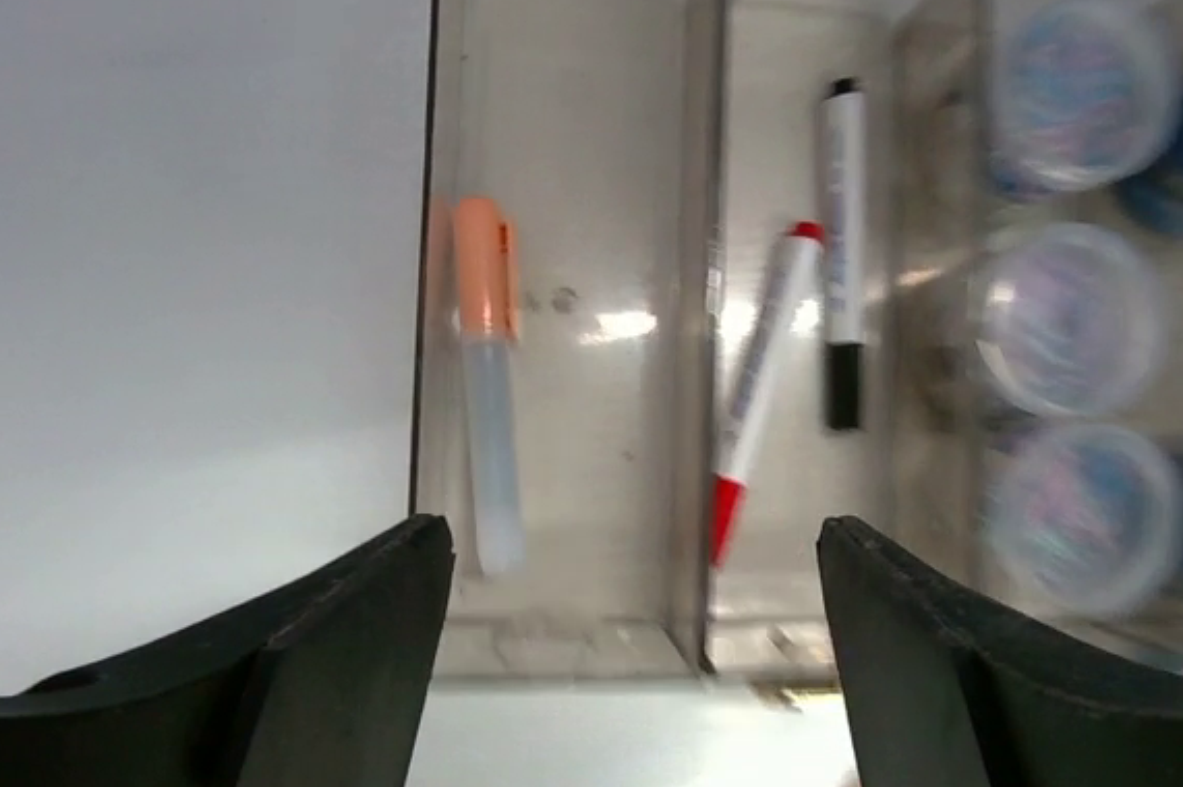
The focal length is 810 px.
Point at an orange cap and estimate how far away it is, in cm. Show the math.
Pixel: (485, 235)
Edge pixels: (482, 196), (490, 335)
Span in pixels = sqrt((490 - 482)^2 + (335 - 196)^2) = 139 px
Real span: about 4.4 cm
Depth = focal length * real span / span in pixels = 810 * 4.4 / 139 = 25.6 cm
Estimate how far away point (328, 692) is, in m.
0.098
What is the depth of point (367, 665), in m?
0.111
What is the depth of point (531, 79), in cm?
27.1
